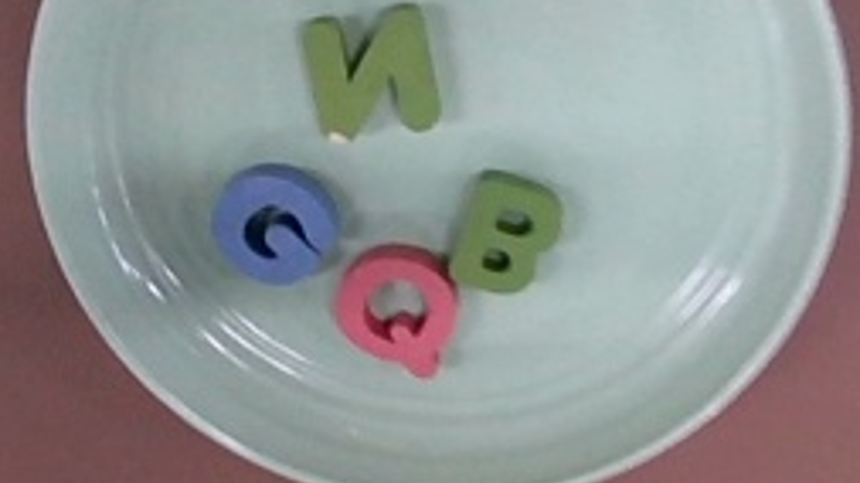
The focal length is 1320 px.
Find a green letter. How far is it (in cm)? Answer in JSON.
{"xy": [392, 62], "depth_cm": 32.5}
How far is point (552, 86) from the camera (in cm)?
33.2
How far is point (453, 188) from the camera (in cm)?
34.4
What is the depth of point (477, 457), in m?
0.360
